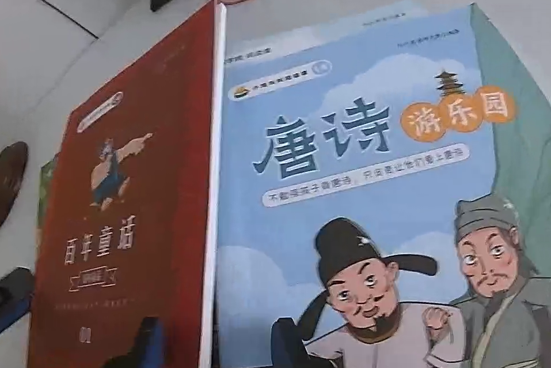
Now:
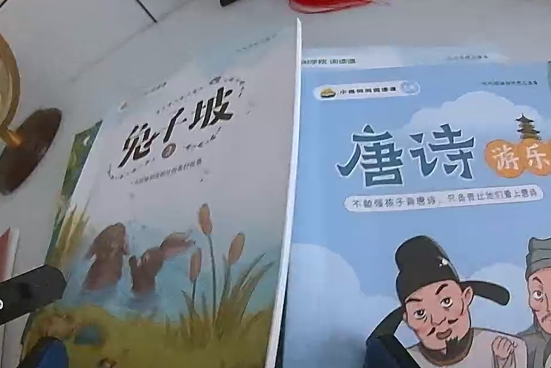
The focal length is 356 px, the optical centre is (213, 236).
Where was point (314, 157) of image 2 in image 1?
[231, 160]
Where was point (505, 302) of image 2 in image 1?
[433, 272]
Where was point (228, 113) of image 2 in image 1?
moved
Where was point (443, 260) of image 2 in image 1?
[363, 239]
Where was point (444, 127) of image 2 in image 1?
[357, 102]
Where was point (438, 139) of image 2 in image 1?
[351, 116]
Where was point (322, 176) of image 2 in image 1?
[241, 176]
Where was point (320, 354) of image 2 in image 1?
[254, 346]
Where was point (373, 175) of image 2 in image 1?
[288, 165]
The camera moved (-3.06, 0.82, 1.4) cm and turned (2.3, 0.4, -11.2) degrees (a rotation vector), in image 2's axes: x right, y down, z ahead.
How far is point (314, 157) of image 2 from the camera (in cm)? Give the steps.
Same point in image 1: (231, 160)
Lens distortion: small
Corrected for the turn = (231, 160) rotated by (-2.3, -0.4, 11.2) degrees = (241, 179)
Parallax in x = 241 - 314 = -73 px
Pixels from centre = 241 - 213 = 28 px
Depth = (focal length * move right - pixels from centre * move ahead) / parallax = (356 * (-3.06) - 28 * 1.4) / (-73) = (-1089.36 - 39.2) / (-73) = -1128.56 / (-73) = 15.5 cm
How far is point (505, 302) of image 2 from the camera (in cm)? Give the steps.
Same point in image 1: (433, 272)
Lens distortion: too large to triangulate
Depth by eye ≈ 9.2 cm
